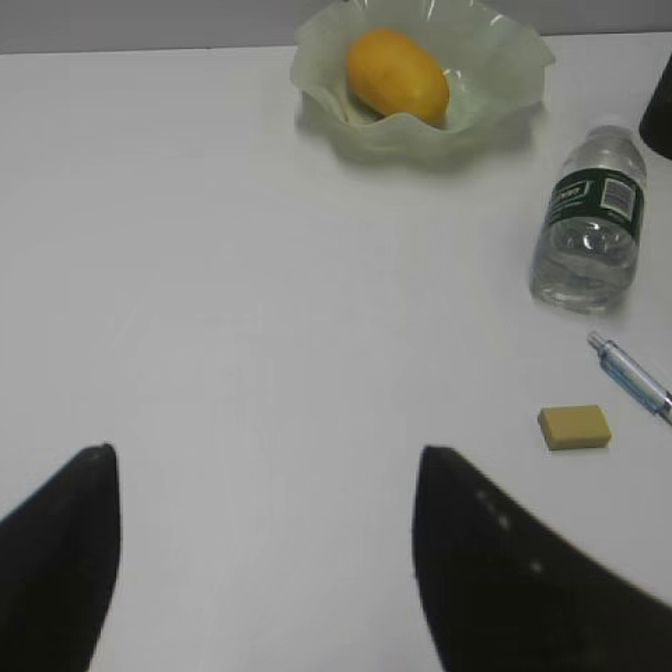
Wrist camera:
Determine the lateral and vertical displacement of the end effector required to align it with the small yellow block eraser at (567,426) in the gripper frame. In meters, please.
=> The gripper should go 0.171 meters to the right and 0.119 meters down.
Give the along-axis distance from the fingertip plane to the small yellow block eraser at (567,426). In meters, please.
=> That'd be 0.236 meters.
